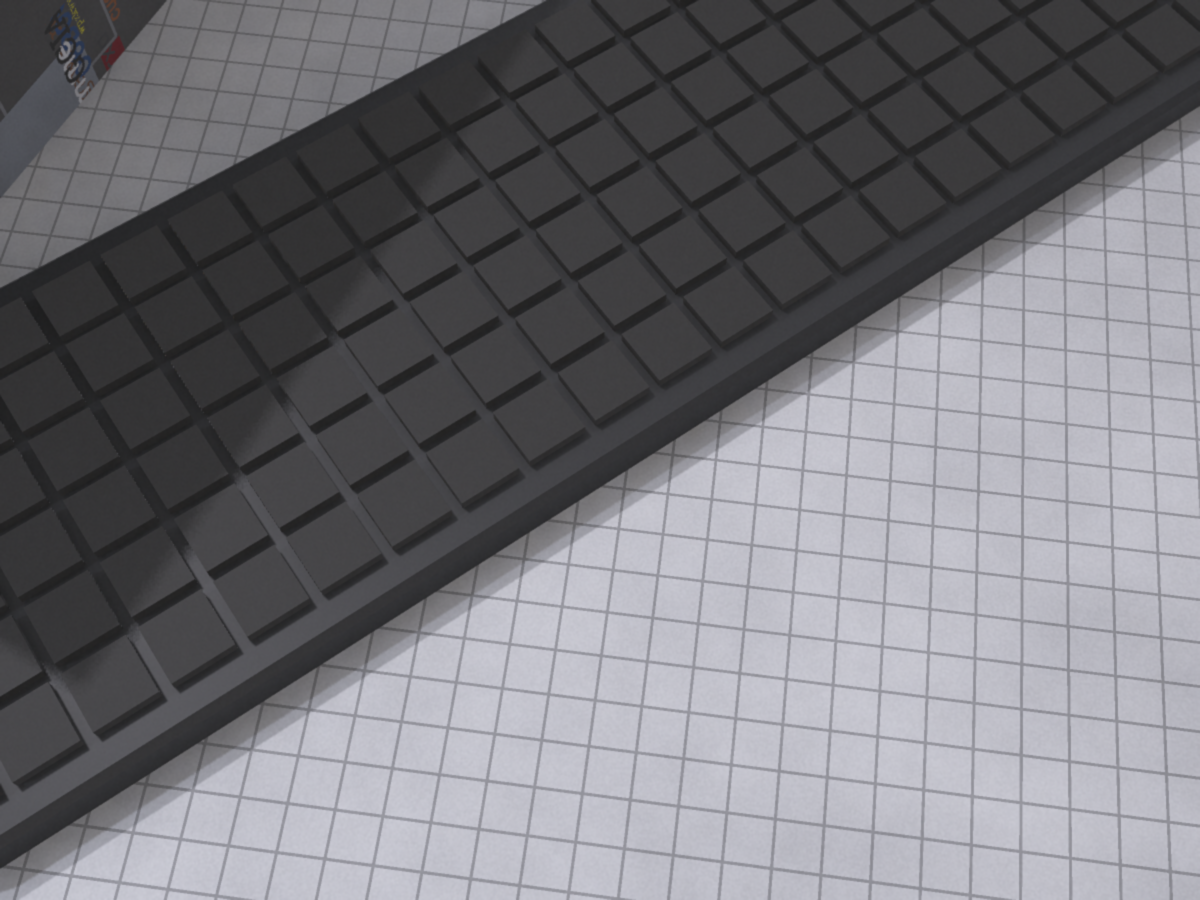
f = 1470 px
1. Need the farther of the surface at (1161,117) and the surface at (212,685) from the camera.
The surface at (1161,117)
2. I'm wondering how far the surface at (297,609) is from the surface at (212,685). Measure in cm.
2.5 centimeters
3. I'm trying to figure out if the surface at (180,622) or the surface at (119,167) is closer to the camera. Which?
The surface at (180,622)
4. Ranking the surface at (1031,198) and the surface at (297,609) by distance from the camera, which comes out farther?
The surface at (1031,198)
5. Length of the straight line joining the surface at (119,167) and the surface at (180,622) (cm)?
14.5 centimeters
